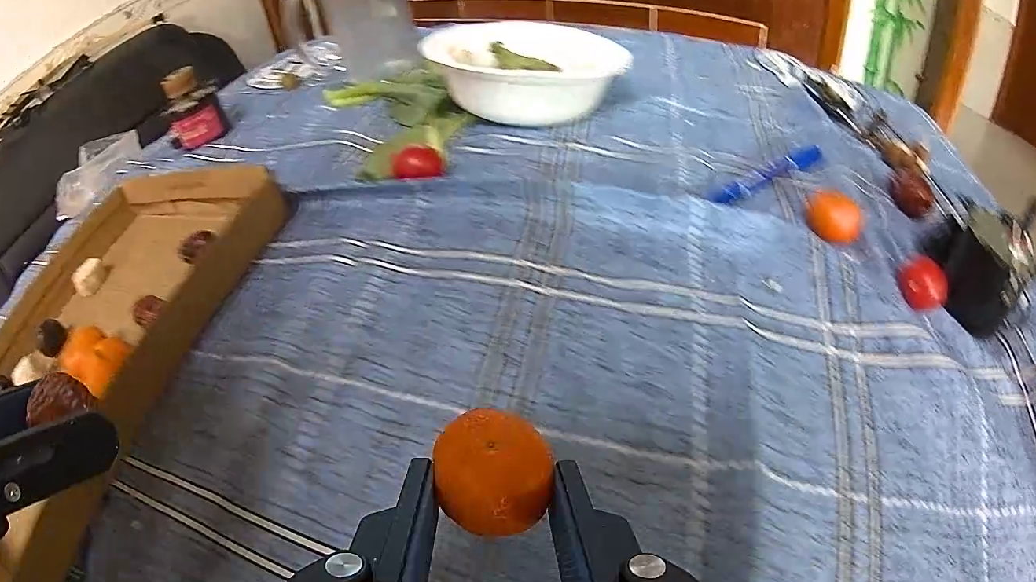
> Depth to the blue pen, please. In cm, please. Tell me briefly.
Its depth is about 26.2cm.
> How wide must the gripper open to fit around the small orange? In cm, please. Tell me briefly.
Close to 2.9cm.
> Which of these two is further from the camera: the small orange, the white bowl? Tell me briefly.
That would be the white bowl.
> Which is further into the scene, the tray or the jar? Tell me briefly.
The jar sits farther back.
